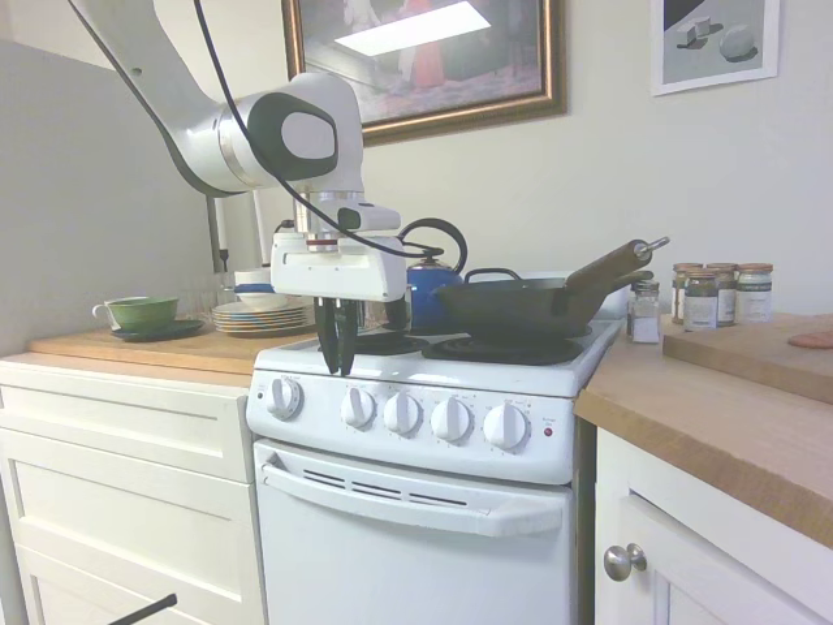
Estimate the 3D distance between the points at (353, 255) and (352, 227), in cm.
4.0
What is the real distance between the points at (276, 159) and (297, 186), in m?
0.088
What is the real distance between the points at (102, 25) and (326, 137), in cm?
21.5
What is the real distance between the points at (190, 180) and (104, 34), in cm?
15.2
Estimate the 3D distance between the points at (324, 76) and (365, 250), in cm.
19.6
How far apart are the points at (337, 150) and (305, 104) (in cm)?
5.8
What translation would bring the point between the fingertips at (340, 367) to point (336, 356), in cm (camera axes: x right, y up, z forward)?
-0.5, 1.5, 0.2
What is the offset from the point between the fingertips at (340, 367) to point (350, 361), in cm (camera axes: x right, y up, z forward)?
1.4, 0.9, -0.6
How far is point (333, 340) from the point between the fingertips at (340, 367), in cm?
3.6
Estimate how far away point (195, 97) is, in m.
0.558
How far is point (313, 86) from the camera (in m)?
0.557
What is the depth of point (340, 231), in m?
0.579
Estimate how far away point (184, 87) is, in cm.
54.3
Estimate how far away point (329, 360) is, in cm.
65.2
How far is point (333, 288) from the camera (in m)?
0.619
